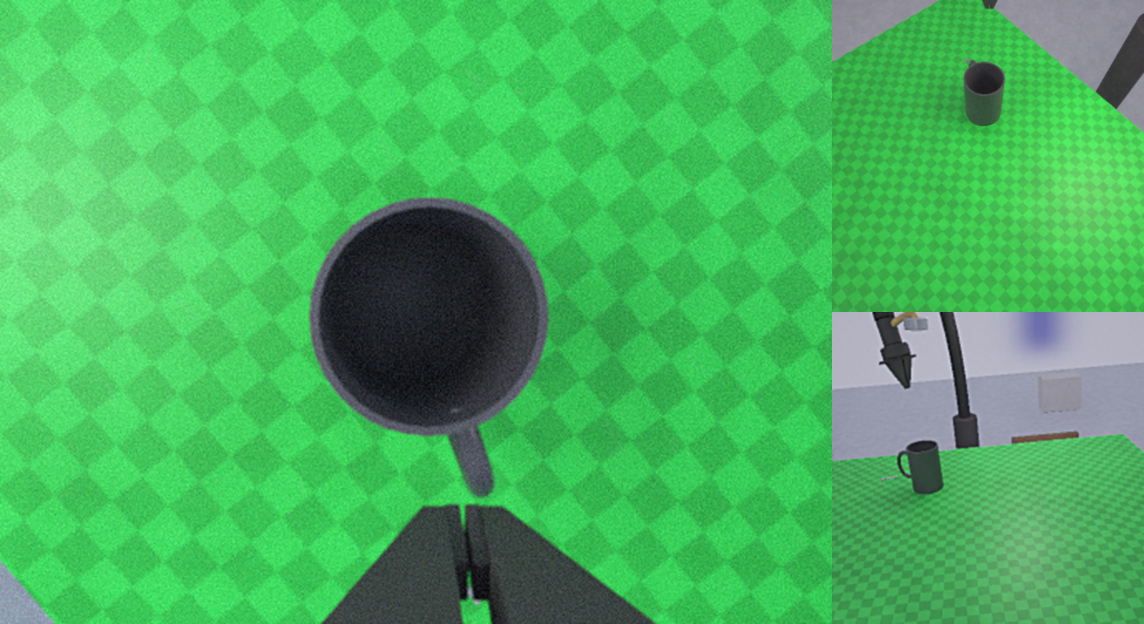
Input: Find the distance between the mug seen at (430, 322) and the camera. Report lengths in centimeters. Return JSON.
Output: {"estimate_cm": 35.8}
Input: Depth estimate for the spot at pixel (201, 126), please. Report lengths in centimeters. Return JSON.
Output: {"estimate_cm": 34.9}
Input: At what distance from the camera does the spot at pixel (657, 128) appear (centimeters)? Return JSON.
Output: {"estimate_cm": 36.3}
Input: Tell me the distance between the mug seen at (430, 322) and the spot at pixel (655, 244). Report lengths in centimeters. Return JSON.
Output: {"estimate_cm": 10.7}
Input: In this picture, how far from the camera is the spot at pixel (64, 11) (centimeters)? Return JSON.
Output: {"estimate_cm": 34.2}
